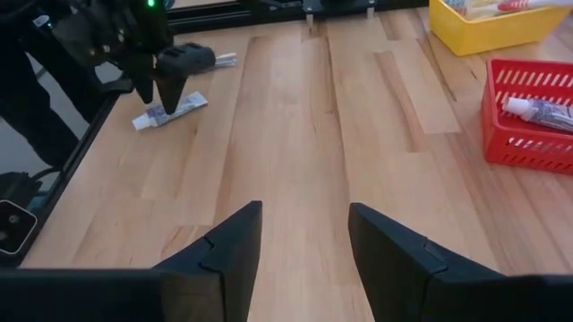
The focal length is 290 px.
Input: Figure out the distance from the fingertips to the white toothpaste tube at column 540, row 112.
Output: Approximately 0.331 metres.
